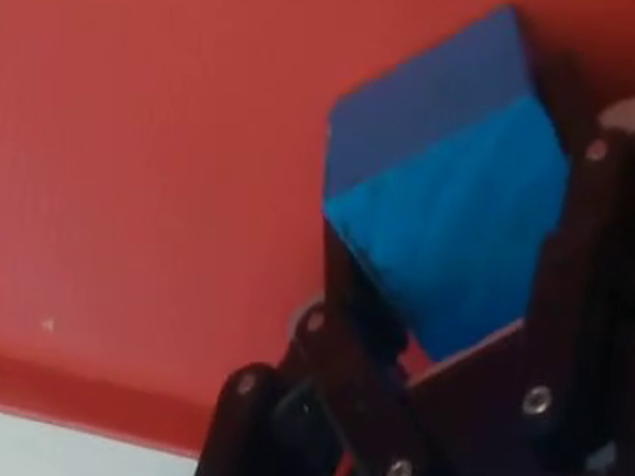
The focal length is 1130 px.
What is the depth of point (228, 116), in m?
0.277
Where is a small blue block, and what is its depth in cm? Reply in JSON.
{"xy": [445, 180], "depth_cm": 22.2}
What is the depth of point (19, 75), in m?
0.275
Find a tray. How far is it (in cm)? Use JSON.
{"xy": [21, 92], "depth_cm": 27.8}
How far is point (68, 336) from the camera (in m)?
0.322
